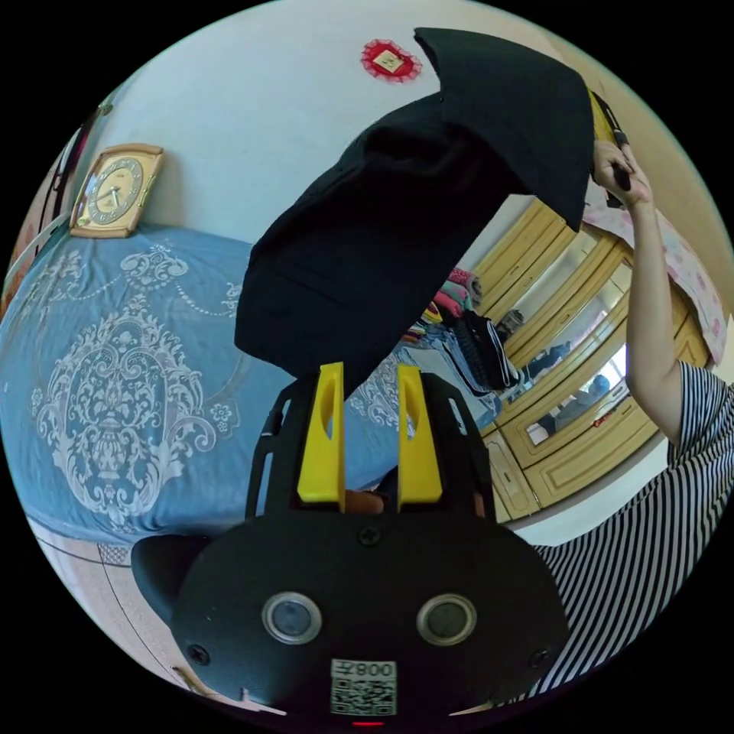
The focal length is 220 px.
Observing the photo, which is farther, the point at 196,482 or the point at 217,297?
the point at 217,297

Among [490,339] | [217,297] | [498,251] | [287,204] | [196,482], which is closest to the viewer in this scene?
[196,482]

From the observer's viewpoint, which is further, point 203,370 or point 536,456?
point 536,456

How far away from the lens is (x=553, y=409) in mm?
1828

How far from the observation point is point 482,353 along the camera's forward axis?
1581 mm

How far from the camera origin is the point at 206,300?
69.8 centimetres

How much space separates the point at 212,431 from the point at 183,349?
30.2 cm

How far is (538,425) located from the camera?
193.9cm

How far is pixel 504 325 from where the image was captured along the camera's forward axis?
7.311ft

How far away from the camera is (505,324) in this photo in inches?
87.35

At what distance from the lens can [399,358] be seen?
1.303m

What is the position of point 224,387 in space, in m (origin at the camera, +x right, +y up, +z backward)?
(-0.438, -0.042, -0.554)

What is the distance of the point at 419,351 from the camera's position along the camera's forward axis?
140.5 centimetres

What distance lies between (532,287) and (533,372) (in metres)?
1.001

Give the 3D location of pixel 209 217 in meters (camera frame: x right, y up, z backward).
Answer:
(-1.024, 0.984, -0.900)

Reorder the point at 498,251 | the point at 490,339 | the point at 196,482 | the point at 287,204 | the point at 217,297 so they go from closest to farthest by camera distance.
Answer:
the point at 196,482 → the point at 217,297 → the point at 287,204 → the point at 490,339 → the point at 498,251

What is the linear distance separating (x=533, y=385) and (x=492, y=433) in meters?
0.751

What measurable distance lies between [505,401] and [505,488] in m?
1.091

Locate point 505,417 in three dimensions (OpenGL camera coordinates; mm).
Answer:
(1582, -512, -2202)

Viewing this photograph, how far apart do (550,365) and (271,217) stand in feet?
9.583

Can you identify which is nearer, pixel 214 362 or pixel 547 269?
pixel 214 362

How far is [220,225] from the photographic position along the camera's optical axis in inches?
38.67

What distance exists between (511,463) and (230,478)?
8.989 ft
